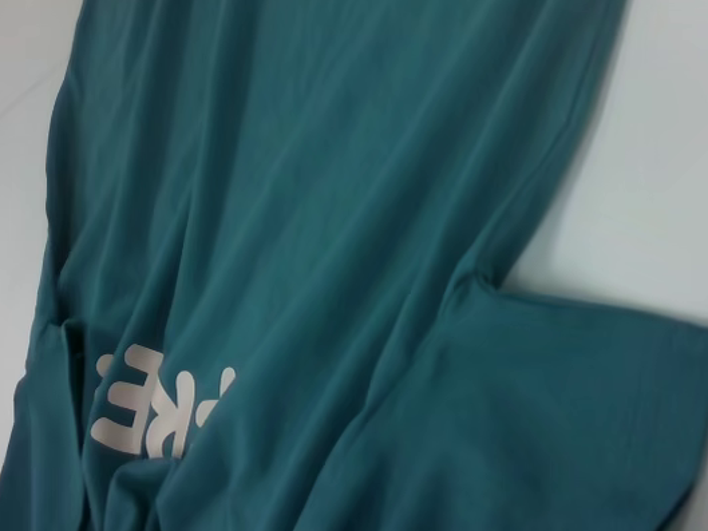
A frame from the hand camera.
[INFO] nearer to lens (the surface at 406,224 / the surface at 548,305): The surface at 548,305.
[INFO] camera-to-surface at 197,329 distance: 383 mm.
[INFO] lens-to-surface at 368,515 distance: 266 mm.
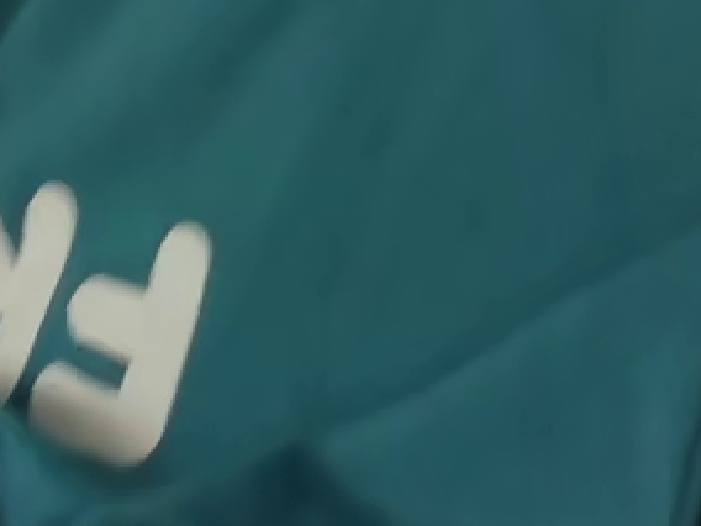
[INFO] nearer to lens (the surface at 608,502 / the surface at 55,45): The surface at 608,502.
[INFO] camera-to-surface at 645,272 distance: 234 mm.
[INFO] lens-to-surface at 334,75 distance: 269 mm.
